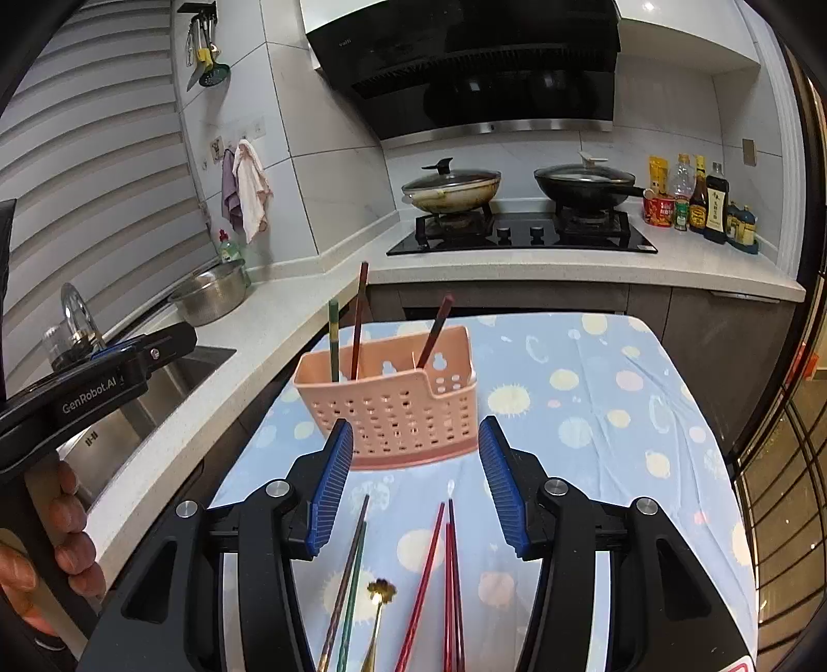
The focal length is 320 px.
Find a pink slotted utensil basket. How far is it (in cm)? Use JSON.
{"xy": [412, 416], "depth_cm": 32.8}
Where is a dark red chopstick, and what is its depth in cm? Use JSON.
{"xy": [449, 300], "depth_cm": 25.6}
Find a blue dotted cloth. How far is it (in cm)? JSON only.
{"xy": [587, 393], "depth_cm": 40.8}
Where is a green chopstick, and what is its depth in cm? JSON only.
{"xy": [357, 563], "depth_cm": 27.2}
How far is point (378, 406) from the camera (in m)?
0.315
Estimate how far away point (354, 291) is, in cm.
79.2
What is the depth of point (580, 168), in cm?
73.9
